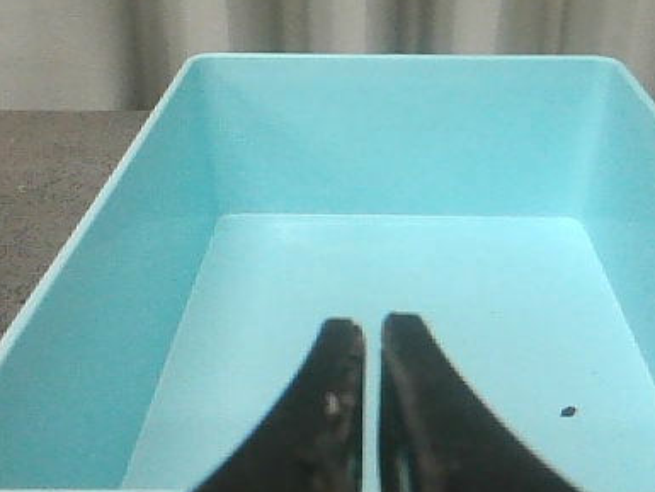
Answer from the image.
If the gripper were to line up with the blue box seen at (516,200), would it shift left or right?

right

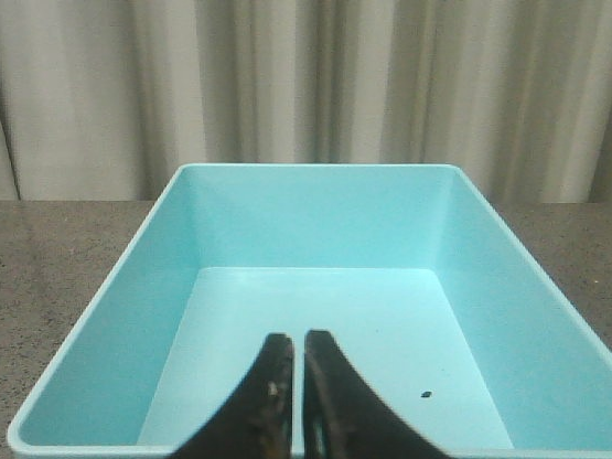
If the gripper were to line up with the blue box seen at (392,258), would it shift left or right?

right

